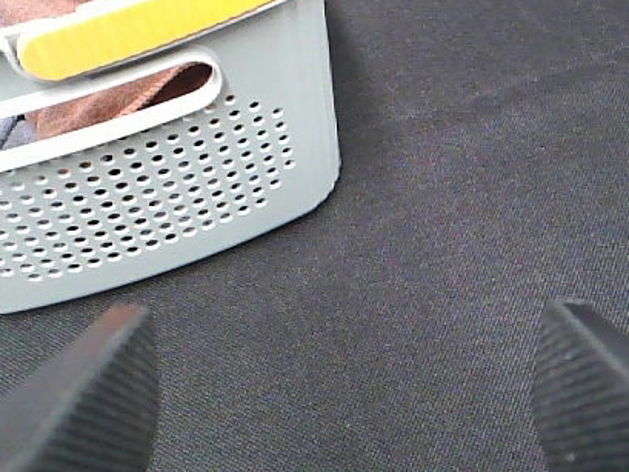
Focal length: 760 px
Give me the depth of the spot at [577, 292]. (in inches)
approx. 15.8 inches
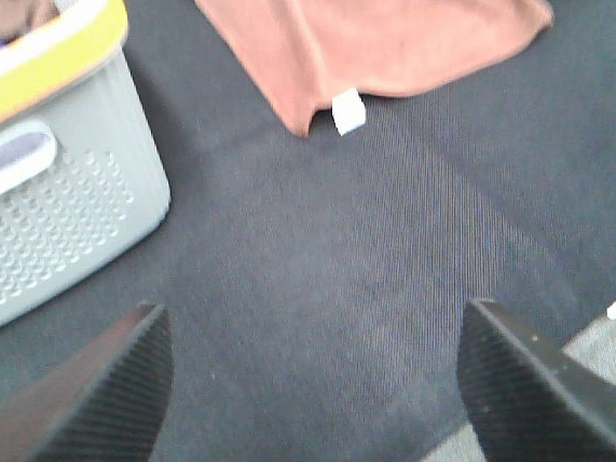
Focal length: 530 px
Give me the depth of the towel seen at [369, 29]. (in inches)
approx. 21.7 inches
